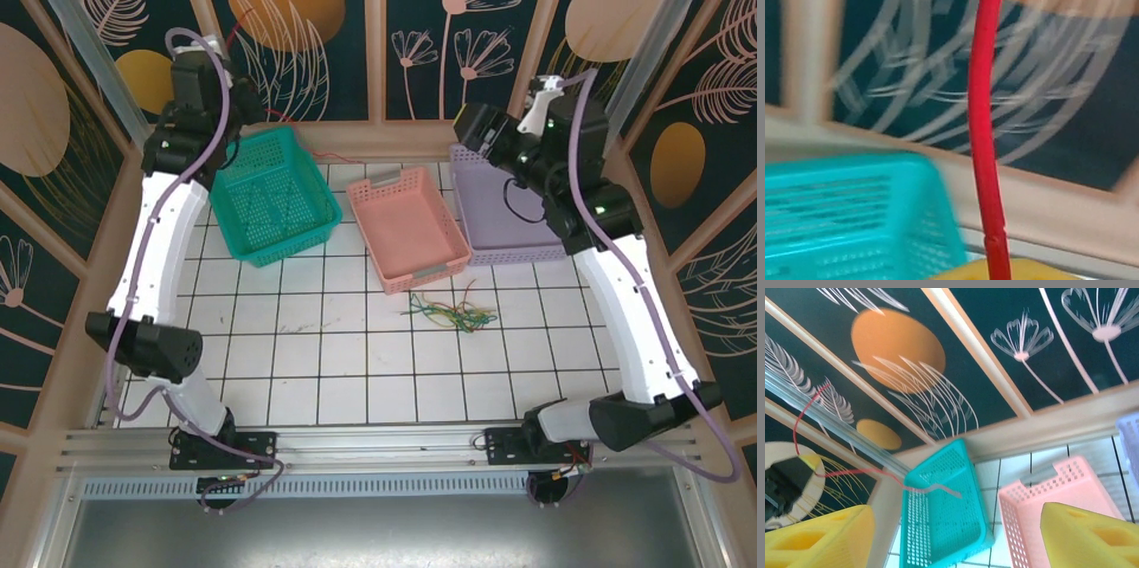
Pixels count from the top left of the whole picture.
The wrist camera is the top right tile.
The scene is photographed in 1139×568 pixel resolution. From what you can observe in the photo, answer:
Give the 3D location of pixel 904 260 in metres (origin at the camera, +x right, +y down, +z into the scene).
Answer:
(-0.048, 0.125, 0.543)

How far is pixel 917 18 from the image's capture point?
0.399m

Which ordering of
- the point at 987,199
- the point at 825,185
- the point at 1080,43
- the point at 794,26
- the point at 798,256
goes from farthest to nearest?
the point at 798,256
the point at 825,185
the point at 794,26
the point at 1080,43
the point at 987,199

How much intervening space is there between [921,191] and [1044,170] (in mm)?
128

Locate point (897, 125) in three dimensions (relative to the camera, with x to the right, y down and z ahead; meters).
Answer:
(-0.052, -0.016, 0.499)

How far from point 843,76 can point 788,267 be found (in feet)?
0.671

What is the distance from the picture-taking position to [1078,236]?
0.607m

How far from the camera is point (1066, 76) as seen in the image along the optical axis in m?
0.421

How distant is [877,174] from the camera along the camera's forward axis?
50.6 centimetres

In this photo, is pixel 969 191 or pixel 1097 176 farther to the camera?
pixel 969 191

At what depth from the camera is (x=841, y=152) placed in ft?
1.778

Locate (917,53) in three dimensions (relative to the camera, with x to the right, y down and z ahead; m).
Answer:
(-0.029, -0.074, 0.427)

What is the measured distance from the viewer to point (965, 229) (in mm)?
603

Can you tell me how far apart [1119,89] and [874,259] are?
0.308m

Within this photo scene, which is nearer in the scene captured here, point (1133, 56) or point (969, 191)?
point (1133, 56)

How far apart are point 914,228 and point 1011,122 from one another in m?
0.155

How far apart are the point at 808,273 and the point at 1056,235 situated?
28.2 centimetres

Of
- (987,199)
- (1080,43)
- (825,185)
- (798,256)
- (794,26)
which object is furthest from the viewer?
(798,256)

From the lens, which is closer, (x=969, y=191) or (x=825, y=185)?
(x=825, y=185)

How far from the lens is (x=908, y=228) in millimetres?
541

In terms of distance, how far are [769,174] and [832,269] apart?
127 mm

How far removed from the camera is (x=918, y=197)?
520 millimetres

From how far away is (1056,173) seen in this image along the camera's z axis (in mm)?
523
